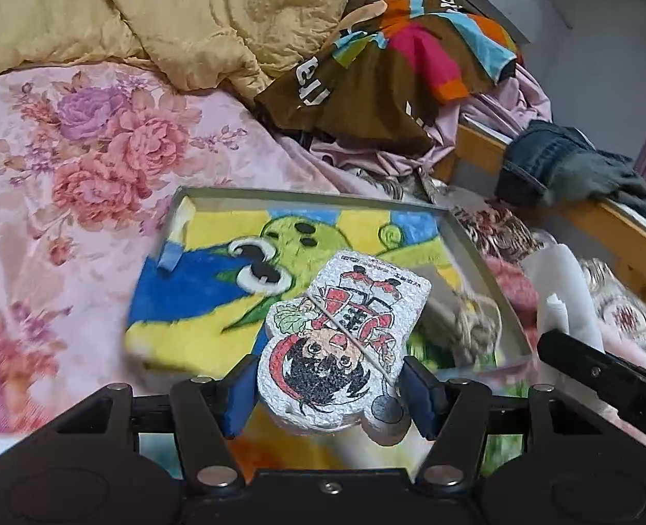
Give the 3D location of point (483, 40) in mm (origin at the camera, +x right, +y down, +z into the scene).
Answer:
(299, -419, 593)

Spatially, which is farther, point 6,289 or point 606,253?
point 606,253

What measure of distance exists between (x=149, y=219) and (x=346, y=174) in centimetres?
30.3

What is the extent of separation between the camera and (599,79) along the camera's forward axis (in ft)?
6.702

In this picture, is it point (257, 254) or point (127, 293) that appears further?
point (257, 254)

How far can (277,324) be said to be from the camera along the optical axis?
0.535ft

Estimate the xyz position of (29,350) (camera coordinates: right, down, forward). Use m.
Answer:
(-0.228, 0.066, 0.229)

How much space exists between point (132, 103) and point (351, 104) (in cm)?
37.0

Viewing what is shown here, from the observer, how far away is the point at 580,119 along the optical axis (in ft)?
7.330

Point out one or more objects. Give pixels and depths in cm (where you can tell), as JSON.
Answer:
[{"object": "white cloth", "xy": [564, 299]}, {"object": "pink floral cover", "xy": [44, 185], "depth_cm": 40.9}, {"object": "grey tray", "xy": [306, 198], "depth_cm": 47.0}, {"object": "wooden bed rail", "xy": [636, 247], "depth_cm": 42.3}, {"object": "white foam cartoon-figure sponge", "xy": [342, 345], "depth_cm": 15.3}]

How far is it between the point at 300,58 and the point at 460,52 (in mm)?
302

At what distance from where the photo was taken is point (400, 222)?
0.496 metres

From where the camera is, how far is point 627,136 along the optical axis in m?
1.982

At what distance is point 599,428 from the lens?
0.063 metres

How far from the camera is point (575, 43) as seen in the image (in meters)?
2.101

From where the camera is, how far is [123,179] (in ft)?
1.593

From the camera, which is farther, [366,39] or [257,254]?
[366,39]

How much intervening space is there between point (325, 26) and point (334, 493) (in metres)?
0.824
